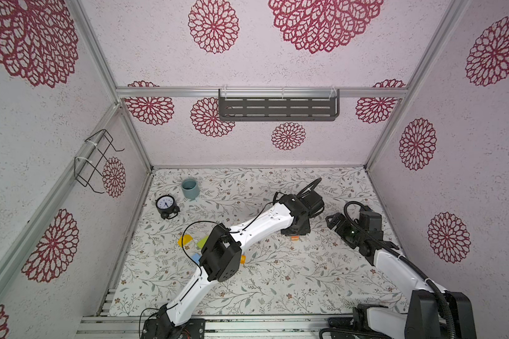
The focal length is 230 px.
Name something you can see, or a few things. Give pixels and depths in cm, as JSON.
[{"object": "teal ceramic cup", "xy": [190, 190], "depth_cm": 105.8}, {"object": "black alarm clock", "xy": [166, 204], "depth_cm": 105.0}]
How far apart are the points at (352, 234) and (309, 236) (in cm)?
24.1
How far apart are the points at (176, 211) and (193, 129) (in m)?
0.392
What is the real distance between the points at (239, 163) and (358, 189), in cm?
62.6
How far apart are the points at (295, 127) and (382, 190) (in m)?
0.565
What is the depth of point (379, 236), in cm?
68.7
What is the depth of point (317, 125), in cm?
111.0
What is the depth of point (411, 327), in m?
0.449
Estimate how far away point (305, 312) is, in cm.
79.8
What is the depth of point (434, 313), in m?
0.421
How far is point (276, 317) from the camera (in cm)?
78.7
